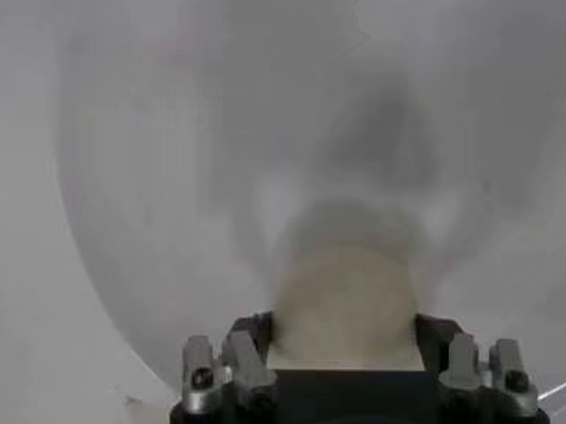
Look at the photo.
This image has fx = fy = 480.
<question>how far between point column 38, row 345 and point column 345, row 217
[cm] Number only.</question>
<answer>17.7</answer>
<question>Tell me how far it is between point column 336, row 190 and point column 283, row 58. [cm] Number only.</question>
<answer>7.1</answer>
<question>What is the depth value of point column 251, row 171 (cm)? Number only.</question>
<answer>24.6</answer>
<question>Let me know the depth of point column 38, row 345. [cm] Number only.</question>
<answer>26.5</answer>
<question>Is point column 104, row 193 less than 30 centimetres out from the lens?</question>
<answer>Yep.</answer>
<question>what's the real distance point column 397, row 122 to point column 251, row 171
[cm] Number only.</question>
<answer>7.9</answer>
